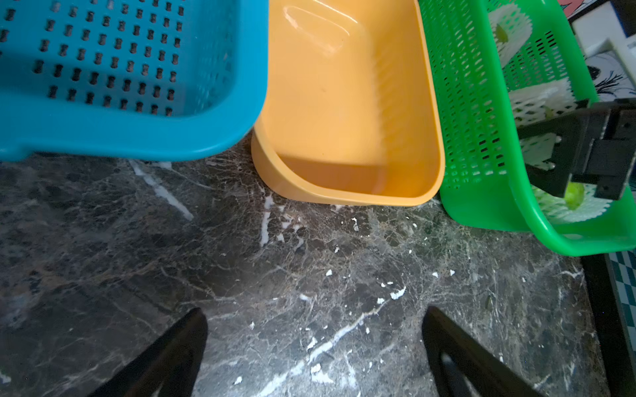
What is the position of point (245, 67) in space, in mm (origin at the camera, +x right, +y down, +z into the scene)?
(-25, -45, 85)

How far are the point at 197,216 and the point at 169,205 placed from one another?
1.9cm

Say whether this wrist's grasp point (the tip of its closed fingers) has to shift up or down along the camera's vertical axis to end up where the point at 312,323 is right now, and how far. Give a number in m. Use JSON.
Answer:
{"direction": "down", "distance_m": 0.047}

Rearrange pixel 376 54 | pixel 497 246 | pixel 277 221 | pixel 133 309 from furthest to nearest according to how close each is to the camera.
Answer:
pixel 497 246, pixel 376 54, pixel 277 221, pixel 133 309

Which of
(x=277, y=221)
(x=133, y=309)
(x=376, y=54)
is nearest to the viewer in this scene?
(x=133, y=309)

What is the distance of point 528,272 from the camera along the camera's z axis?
0.320m

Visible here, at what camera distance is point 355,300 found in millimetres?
198

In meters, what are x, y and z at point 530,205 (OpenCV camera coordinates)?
(0.168, 0.010, 0.171)

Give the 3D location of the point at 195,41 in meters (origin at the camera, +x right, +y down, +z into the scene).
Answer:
(-0.096, -0.117, 0.185)

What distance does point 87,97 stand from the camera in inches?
5.82

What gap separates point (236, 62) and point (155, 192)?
11.5 centimetres

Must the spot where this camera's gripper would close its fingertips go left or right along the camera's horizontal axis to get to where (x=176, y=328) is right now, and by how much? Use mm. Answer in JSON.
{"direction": "left", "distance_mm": 49}

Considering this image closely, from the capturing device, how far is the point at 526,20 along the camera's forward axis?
269mm

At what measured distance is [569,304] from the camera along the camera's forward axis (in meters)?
0.347

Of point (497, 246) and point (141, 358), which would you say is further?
point (497, 246)

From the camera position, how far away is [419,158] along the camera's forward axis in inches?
8.11

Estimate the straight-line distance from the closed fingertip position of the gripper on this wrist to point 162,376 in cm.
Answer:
5.4

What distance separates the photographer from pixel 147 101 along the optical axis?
0.528 feet

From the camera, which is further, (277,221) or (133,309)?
(277,221)

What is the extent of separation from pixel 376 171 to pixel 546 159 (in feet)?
0.487

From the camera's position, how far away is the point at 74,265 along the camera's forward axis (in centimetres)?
12.9

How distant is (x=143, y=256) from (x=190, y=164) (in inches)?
2.55

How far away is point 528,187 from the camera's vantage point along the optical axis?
0.566 feet

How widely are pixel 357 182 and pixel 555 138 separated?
0.579 feet

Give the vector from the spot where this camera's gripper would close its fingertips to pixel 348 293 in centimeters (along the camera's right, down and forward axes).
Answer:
(3.2, 3.3, 10.2)

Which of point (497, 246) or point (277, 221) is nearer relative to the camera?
point (277, 221)

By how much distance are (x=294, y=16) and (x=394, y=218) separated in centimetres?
22.7
